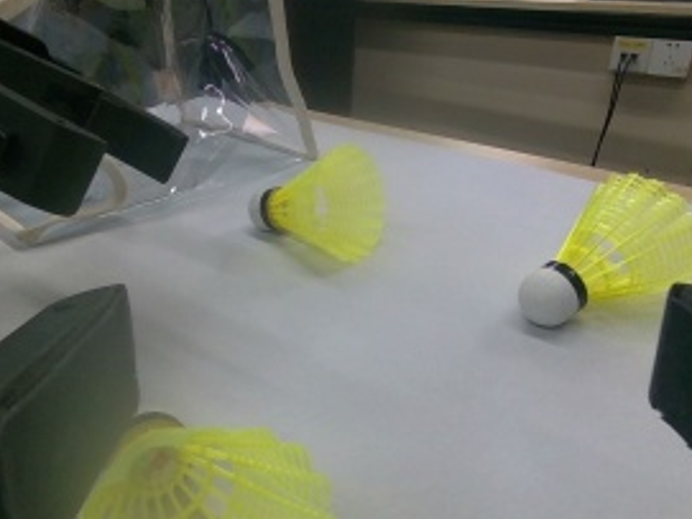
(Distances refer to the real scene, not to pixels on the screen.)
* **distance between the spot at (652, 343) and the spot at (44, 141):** 9.6 inches
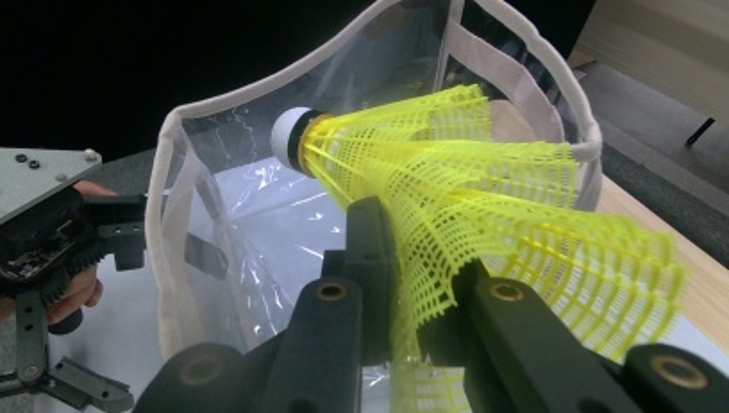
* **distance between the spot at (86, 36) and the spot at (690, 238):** 67.4 inches
